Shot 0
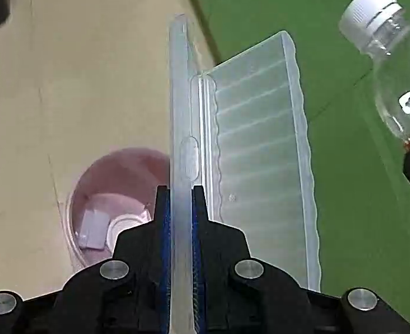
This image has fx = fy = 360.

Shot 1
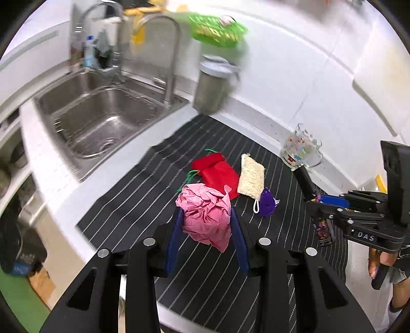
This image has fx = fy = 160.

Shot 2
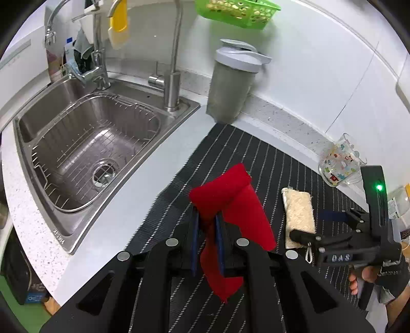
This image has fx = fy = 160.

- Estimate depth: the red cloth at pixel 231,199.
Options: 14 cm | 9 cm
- 14 cm
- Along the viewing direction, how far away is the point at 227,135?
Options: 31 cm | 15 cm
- 31 cm
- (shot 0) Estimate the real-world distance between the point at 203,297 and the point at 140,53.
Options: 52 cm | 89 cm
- 89 cm
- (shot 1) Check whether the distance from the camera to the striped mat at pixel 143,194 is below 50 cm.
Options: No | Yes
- Yes
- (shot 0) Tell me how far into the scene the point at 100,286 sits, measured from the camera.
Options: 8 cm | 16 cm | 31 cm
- 8 cm
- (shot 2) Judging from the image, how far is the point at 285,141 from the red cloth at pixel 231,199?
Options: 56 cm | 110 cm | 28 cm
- 28 cm
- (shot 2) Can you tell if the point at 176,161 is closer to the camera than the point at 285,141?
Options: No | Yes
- Yes
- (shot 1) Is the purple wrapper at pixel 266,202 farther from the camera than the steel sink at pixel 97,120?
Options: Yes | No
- No
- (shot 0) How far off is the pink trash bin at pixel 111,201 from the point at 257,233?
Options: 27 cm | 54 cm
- 54 cm
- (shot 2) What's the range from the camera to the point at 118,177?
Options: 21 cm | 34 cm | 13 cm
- 21 cm
